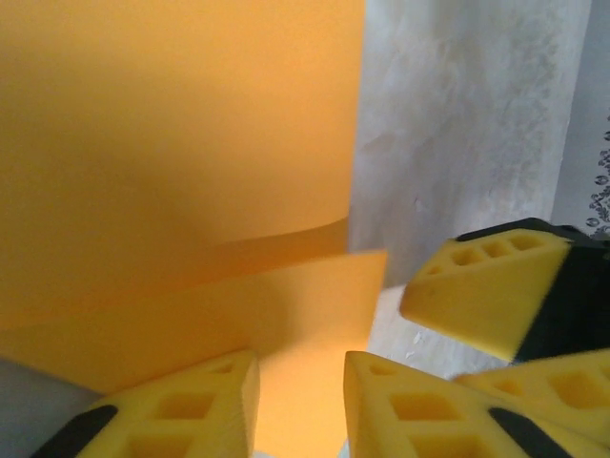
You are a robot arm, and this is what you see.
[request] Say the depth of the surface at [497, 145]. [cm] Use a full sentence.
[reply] From where the picture was taken, the surface at [497, 145] is about 24.7 cm away.
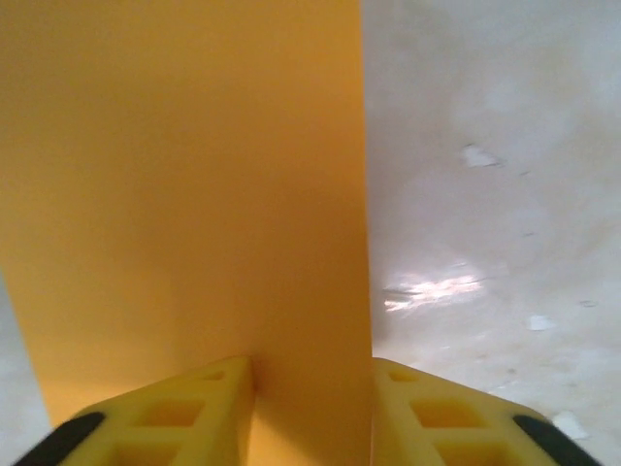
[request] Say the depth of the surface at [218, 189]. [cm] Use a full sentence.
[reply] From where the picture was taken, the surface at [218, 189] is about 9.5 cm away.
